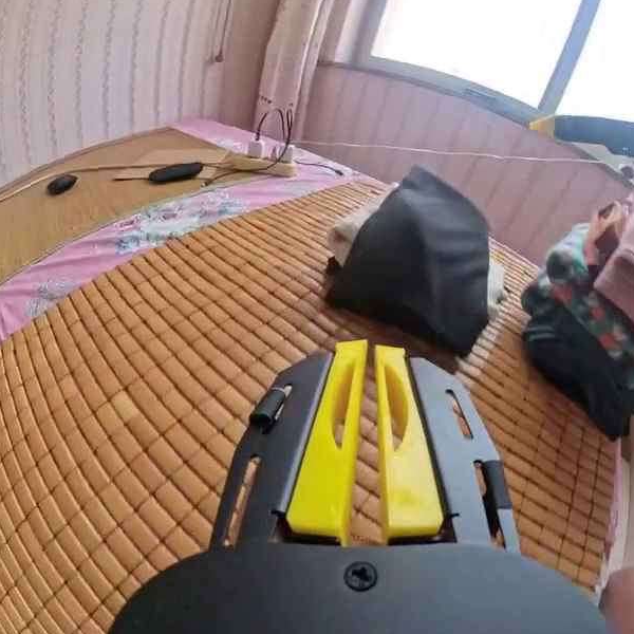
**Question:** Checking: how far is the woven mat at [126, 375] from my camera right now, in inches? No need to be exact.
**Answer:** approx. 14 in

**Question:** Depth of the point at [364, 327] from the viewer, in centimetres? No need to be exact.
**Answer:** approx. 45 cm

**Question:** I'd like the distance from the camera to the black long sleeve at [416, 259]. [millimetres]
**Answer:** approx. 386 mm

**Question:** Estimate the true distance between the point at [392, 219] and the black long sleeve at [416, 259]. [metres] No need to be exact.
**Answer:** approx. 0.07 m

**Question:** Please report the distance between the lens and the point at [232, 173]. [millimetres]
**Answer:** approx. 822 mm

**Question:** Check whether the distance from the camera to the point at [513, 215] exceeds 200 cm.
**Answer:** no

